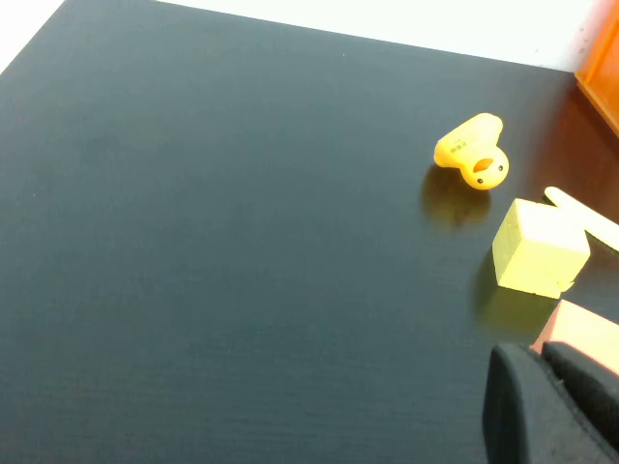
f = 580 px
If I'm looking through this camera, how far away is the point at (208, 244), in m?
Its depth is about 0.315 metres.
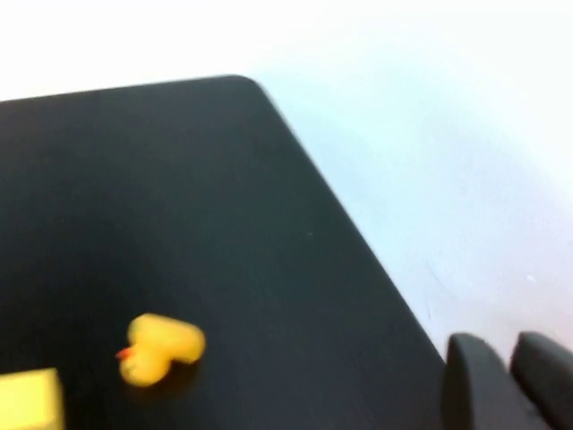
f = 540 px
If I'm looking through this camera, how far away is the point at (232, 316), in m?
Its depth is about 0.416 metres.
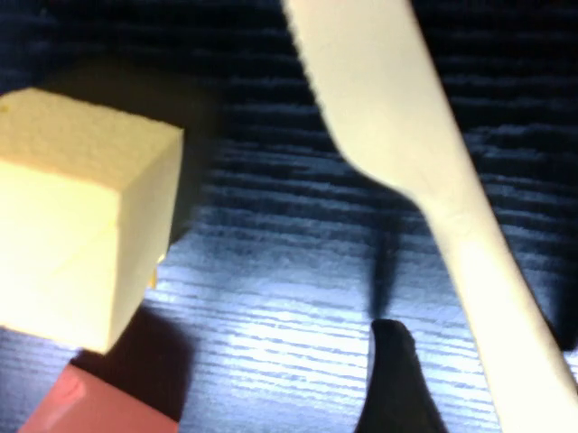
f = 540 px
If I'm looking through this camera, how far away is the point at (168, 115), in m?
Its depth is about 0.122 metres.
